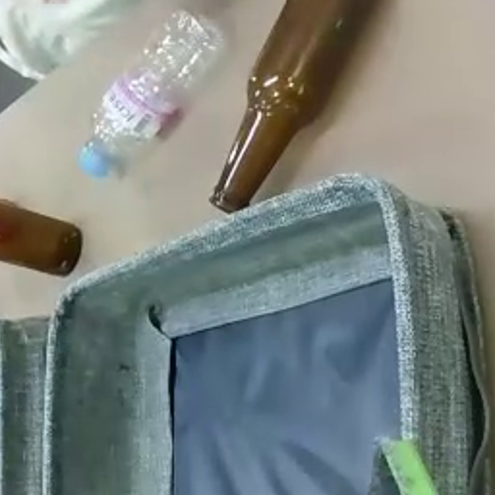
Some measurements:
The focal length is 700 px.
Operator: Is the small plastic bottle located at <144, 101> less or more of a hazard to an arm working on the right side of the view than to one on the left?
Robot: Less.
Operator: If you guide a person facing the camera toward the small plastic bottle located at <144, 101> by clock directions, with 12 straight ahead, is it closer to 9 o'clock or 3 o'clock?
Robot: 3 o'clock.
